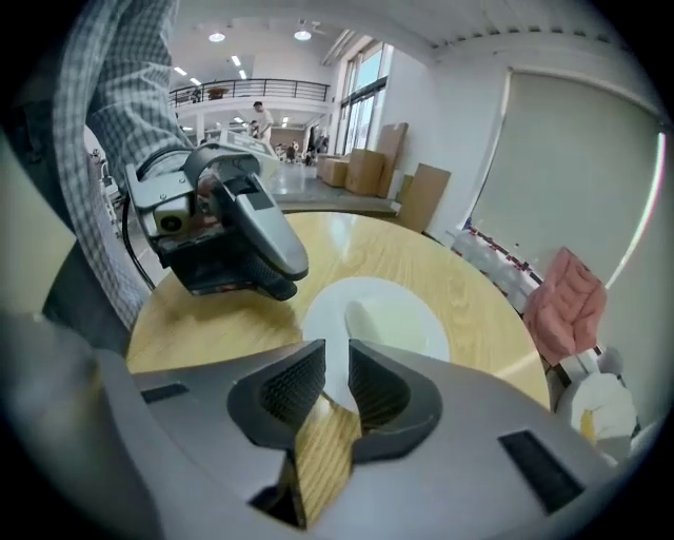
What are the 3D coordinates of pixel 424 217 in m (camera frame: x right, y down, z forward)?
(1.232, -0.692, 2.050)

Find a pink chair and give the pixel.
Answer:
[562, 307]

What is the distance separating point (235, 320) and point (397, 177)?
293.9 centimetres

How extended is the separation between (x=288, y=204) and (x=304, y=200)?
0.789 feet

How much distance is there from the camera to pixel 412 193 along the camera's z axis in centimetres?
220.1

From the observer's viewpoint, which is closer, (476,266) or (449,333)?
(449,333)

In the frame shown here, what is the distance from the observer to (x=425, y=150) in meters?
1.853

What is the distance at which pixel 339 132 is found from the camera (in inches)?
204.37

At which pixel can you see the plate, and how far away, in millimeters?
(324, 315), 152 millimeters

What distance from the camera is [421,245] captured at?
31.3 centimetres

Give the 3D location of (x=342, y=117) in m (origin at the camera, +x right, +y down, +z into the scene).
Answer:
(0.183, -5.639, 4.742)

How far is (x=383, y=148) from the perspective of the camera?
2337 mm

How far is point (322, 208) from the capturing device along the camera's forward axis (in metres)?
2.054

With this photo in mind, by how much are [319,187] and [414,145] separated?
5.630 feet

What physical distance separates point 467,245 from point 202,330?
1974mm

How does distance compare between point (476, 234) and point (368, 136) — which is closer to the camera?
point (476, 234)

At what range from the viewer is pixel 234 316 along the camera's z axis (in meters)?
0.134

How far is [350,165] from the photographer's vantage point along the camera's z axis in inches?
96.15

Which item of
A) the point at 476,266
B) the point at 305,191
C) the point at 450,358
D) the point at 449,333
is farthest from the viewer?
the point at 305,191
